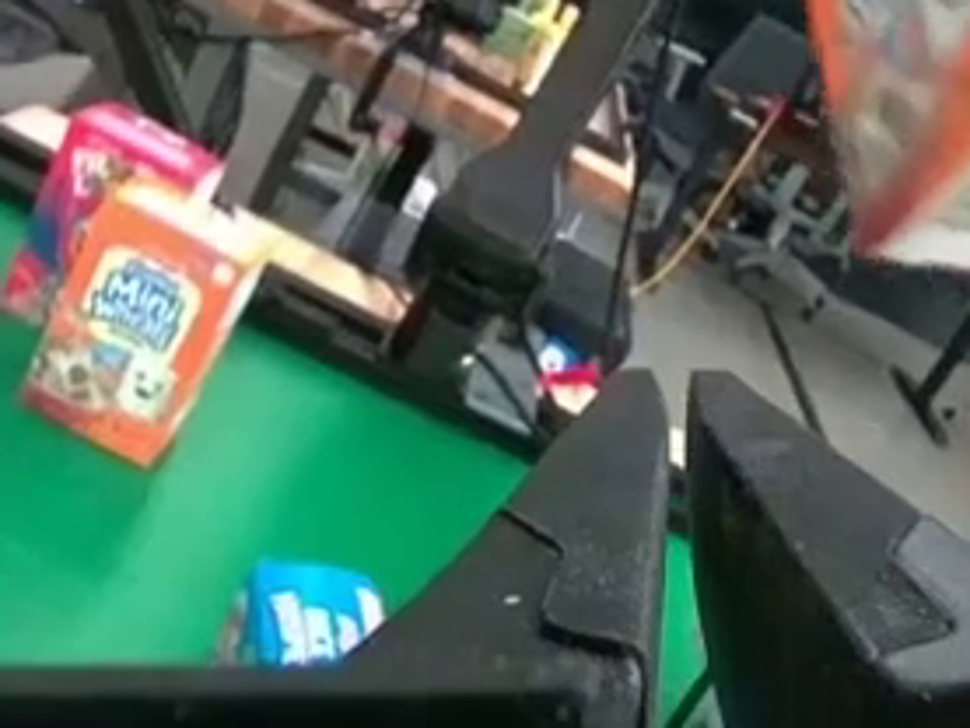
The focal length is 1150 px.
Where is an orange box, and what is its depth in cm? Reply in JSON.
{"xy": [162, 278], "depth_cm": 55.6}
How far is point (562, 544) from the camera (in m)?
0.072
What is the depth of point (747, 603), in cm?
8.3
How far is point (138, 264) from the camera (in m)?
0.554
